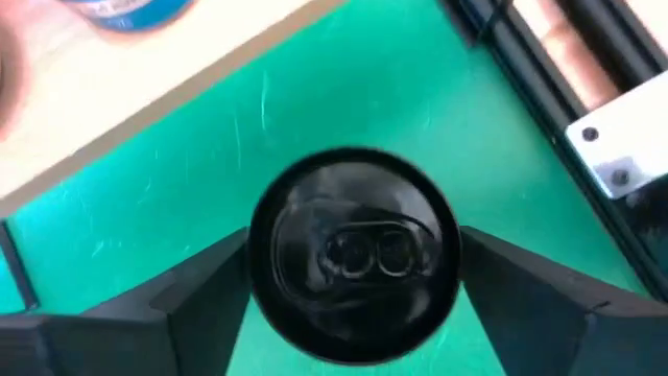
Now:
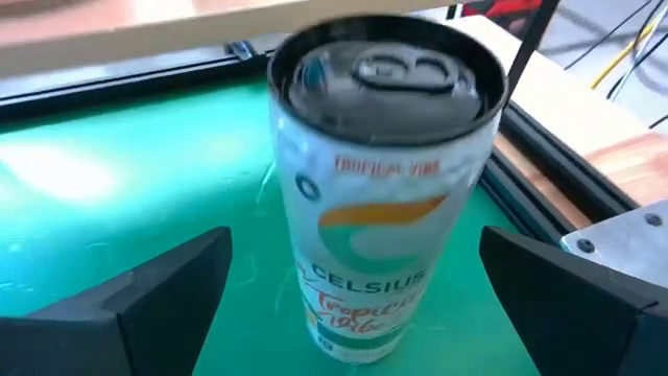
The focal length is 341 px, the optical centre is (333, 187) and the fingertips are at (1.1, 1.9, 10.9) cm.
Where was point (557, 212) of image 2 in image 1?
[567, 87]
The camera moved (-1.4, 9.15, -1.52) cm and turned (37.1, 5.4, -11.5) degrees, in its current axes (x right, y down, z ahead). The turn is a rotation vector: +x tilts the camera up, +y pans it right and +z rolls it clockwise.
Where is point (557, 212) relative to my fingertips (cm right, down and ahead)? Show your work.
Match in image 1: (567, 87)
Lens distortion: small
Without the rotation = (567, 87) rotated by (-37.1, -5.4, 11.5) degrees = (528, 362)
Parallax in y = 362 - 212 = 150 px
Pixels from centre = 362 - 187 = 175 px
Depth = (focal length * move down - pixels from centre * move ahead) / parallax = (341 * 9.15 - 175 * (-1.52)) / 150 = (3120.15 - (-266)) / 150 = 3386.15 / 150 = 22.6 cm
Right of the camera ~ 15.0 cm
Down from the camera ~ 1.7 cm
From the fingertips = (right, down, depth) - fingertips = (15.0, 1.7, 22.6) - (1.1, 1.9, 10.9) = (13.9, -0.2, 11.7) cm
Would closing now pinch that exact spot? no
